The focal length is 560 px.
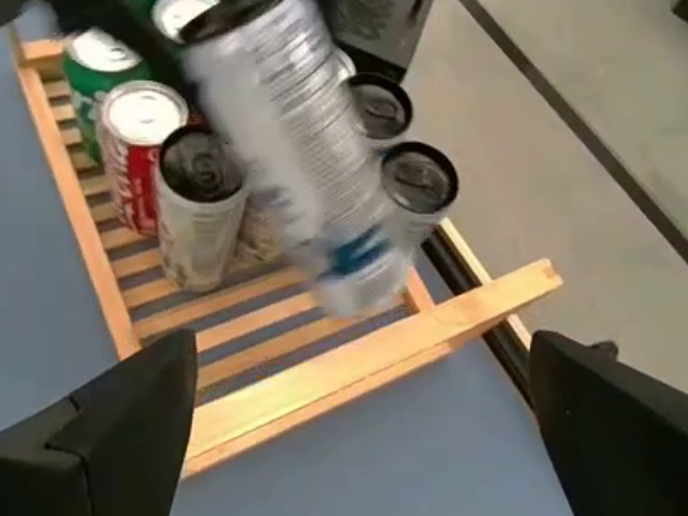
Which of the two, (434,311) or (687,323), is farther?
(687,323)

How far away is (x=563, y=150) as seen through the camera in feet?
5.374

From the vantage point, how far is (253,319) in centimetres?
44.6

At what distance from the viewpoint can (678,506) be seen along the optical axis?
2.73 inches

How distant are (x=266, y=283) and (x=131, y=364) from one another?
0.378 metres

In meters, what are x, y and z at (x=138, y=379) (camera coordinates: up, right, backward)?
(-0.018, -0.030, -0.080)

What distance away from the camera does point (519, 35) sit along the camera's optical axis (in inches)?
72.06

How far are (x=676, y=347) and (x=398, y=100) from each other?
134.1cm

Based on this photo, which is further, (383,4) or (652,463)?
(383,4)

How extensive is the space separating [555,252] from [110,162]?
1.295 metres

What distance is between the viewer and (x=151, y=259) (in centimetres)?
44.4

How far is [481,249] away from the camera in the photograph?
140.5 centimetres

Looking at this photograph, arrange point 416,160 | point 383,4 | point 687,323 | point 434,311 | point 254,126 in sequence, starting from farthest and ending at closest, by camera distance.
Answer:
point 687,323 → point 383,4 → point 416,160 → point 434,311 → point 254,126

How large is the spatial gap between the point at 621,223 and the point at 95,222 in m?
1.481

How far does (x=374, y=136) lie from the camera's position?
1.207 ft

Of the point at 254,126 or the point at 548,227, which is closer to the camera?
the point at 254,126

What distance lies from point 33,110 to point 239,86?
335 millimetres

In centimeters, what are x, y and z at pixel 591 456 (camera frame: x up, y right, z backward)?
(-3.1, 3.8, -8.7)

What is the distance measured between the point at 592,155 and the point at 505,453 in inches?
55.96

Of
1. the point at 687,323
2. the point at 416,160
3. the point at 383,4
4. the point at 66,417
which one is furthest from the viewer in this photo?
the point at 687,323

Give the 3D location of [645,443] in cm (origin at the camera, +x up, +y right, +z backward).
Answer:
(-2.4, 4.0, -7.5)

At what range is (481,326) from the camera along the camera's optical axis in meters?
0.323

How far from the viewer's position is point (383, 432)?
0.436 m
